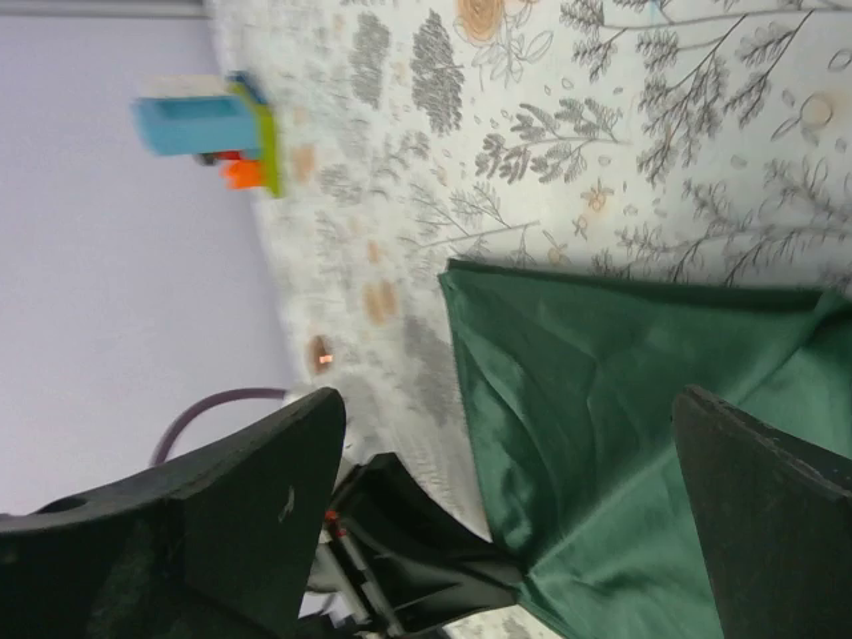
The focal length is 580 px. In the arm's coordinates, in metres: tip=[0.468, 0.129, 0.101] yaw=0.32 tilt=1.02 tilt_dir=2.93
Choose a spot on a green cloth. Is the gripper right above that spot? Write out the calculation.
Green cloth: pixel (582, 349)
Going straight down, the gripper lands at: (721, 315)
Offset right in the picture ≈ -0.072 m
Offset up in the picture ≈ -0.043 m
Picture right, in the arm's axes = (cos(yaw), sin(yaw)) = (cos(0.32), sin(0.32)) = (0.949, 0.315)
Picture up, in the arm's axes = (-sin(yaw), cos(yaw)) = (-0.315, 0.949)
Move = offset right * picture right + offset up * picture up = -0.072 * (0.949, 0.315) + (-0.043) * (-0.315, 0.949) = (-0.055, -0.063) m
Goal = tip + move = (0.468, 0.129) + (-0.055, -0.063) = (0.413, 0.066) m
Length of the move = sqrt((-0.055)^2 + (-0.063)^2) = 0.084 m
Lined up (within 0.02 m)? 0.084 >= 0.02, so no
